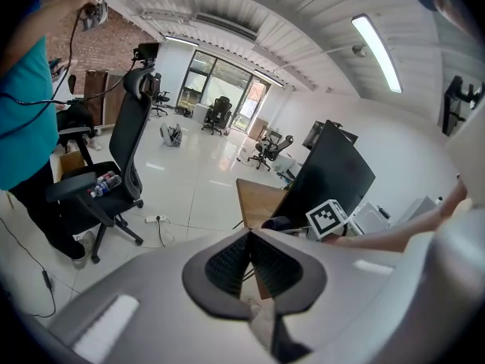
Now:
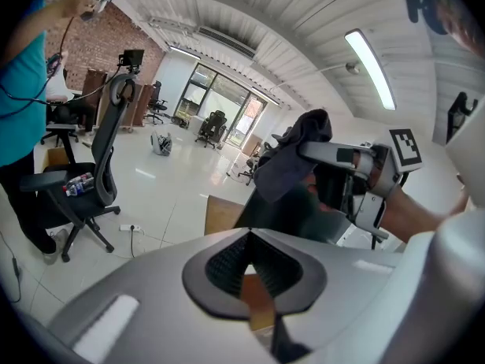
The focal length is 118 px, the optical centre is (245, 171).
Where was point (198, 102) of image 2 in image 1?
[200, 90]
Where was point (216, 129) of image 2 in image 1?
[222, 115]
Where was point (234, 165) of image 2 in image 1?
[242, 149]
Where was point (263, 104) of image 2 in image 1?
[266, 86]
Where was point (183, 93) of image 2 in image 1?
[183, 82]
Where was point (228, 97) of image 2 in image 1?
[229, 81]
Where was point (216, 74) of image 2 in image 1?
[216, 59]
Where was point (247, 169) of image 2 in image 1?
[256, 153]
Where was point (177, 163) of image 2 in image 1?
[186, 153]
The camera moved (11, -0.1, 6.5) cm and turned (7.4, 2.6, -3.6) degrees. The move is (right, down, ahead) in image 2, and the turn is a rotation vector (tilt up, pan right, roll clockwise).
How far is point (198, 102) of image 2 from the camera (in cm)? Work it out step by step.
Match in image 1: (200, 90)
Lens distortion: too large to triangulate
Depth ≈ 428.8 cm
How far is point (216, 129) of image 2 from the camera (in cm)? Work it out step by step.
Match in image 1: (222, 115)
Lens distortion: small
With the camera's turn undone = (222, 115) rotated by (-7.4, -2.6, 3.6) degrees = (221, 131)
Parallax in x = 221 − 216 = 5 px, too small to triangulate
Depth ≈ 321.9 cm
